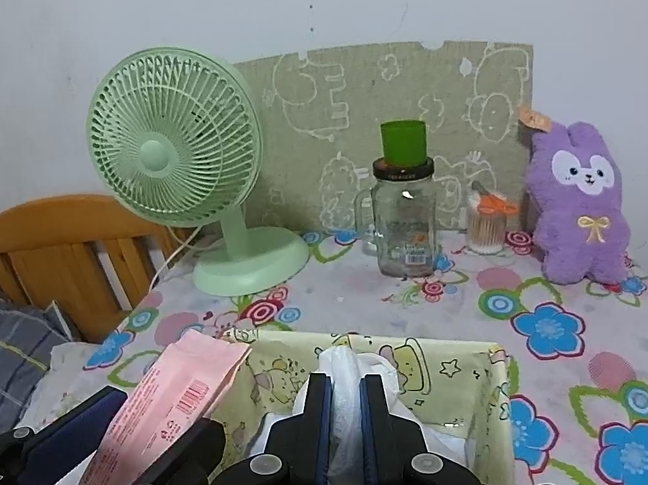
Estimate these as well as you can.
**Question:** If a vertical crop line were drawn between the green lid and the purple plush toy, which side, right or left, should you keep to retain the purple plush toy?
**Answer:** right

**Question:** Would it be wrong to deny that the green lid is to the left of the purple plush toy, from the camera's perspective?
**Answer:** yes

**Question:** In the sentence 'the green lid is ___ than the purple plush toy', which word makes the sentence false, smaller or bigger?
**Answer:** bigger

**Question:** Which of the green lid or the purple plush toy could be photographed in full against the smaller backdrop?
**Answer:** the green lid

